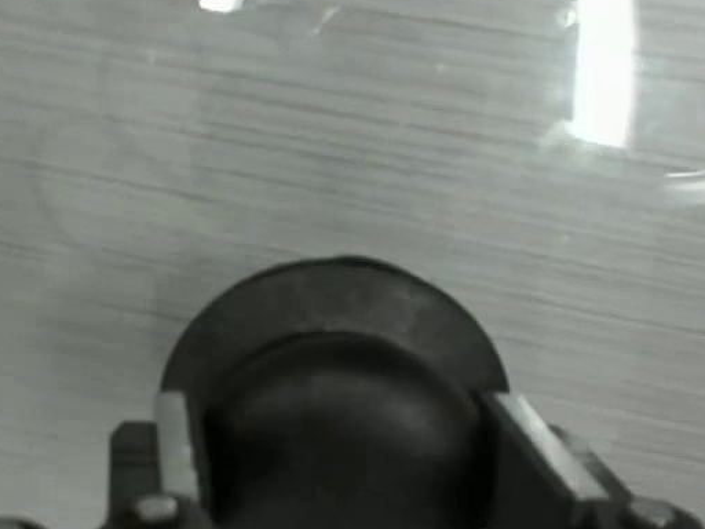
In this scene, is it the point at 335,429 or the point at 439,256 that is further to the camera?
the point at 439,256

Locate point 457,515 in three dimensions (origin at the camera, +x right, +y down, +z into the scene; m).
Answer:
(0.017, 0.041, 0.168)

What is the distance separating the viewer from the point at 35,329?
0.769ft

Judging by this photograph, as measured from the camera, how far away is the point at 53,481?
0.811 ft

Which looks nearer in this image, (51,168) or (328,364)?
(328,364)

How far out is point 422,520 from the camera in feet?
0.546

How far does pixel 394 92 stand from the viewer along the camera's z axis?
21.9 cm

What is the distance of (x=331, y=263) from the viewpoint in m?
0.183

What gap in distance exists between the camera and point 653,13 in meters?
0.216

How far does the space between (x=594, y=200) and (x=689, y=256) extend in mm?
23

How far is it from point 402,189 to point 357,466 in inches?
3.12

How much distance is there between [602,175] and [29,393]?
13.9 centimetres

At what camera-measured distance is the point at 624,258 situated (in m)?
0.231

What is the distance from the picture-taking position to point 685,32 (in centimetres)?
21.7

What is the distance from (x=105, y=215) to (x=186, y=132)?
0.027 m

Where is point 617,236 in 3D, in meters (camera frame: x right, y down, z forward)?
(0.054, -0.005, 0.229)

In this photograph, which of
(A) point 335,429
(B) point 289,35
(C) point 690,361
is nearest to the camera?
(A) point 335,429

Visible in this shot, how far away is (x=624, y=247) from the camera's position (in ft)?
0.755

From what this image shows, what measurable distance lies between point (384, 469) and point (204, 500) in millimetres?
41

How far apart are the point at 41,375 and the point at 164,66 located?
0.081 metres

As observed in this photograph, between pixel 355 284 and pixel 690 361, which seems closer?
pixel 355 284

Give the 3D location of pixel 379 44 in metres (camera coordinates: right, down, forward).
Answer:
(0.004, -0.045, 0.216)

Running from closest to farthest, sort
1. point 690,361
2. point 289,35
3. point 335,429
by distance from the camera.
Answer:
point 335,429 < point 289,35 < point 690,361
